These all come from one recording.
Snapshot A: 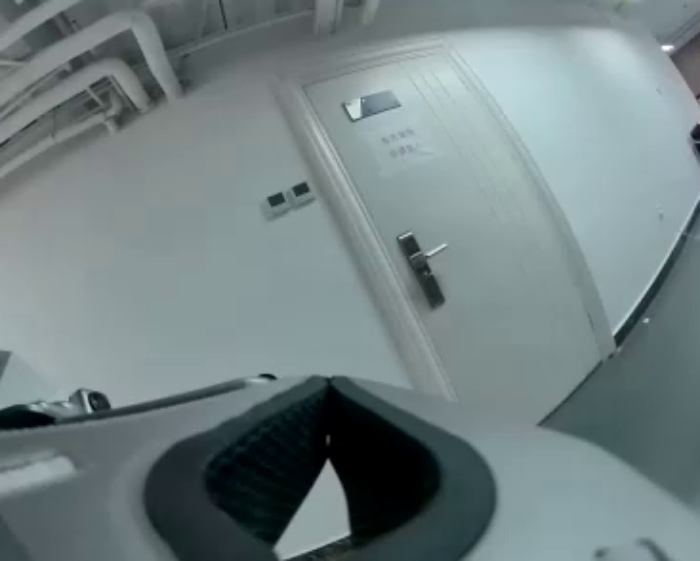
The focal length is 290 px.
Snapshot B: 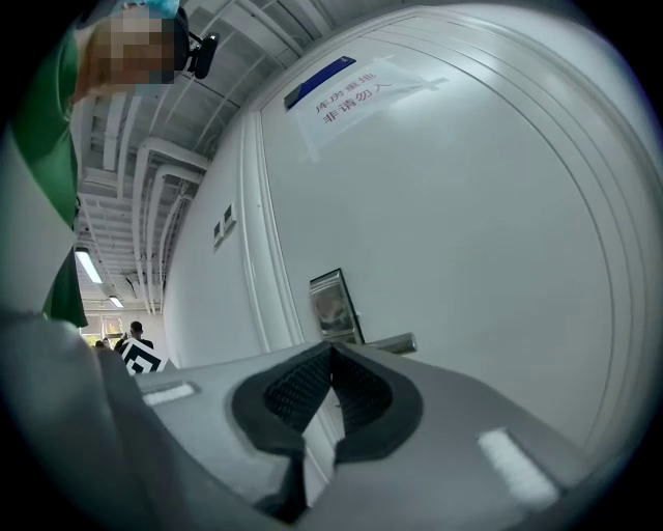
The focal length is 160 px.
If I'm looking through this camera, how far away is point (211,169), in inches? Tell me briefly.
Estimated at 29in.
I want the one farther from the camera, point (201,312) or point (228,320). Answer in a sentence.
My answer is point (201,312).
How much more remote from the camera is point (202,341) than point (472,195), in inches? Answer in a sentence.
My estimate is 12in.
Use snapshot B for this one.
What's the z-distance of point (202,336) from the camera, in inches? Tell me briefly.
Roughly 22in.
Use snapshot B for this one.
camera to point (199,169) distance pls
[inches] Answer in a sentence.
It's about 31in away.
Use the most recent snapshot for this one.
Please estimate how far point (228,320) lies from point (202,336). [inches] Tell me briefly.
About 10in, straight-line.
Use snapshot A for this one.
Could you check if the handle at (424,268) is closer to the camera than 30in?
nope
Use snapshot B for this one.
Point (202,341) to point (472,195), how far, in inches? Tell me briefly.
Around 42in.
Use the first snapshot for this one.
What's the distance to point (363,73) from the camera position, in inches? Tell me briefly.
About 48in from the camera.
